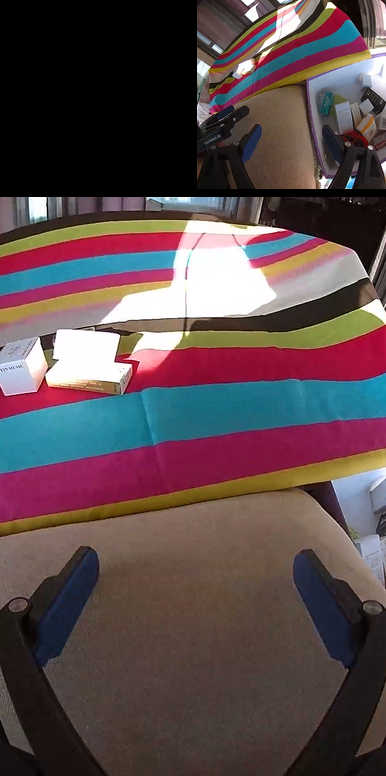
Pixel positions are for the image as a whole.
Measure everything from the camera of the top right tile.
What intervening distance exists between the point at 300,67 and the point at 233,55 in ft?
2.074

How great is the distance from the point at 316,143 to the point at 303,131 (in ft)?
0.120

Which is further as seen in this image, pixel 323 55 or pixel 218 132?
pixel 323 55

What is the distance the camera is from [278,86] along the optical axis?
22.3 centimetres

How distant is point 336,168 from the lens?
0.134 metres

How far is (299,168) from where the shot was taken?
10.2cm

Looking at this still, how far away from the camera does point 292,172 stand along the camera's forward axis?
0.096m

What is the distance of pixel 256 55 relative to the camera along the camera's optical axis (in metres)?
0.395

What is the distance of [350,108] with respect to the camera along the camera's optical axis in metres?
0.195

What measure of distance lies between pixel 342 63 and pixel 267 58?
0.840ft

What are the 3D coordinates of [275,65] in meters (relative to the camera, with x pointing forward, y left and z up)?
(0.258, 0.047, 0.087)

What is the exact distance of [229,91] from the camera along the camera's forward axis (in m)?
0.388

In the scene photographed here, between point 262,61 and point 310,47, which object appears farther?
point 262,61

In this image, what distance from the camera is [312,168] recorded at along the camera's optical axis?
4.35 inches

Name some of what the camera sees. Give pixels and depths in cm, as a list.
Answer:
- bin (343, 81): 25.2 cm

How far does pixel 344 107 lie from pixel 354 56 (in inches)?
5.10

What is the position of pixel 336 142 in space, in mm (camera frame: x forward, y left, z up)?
(70, -44, -46)

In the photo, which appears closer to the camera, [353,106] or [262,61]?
[353,106]
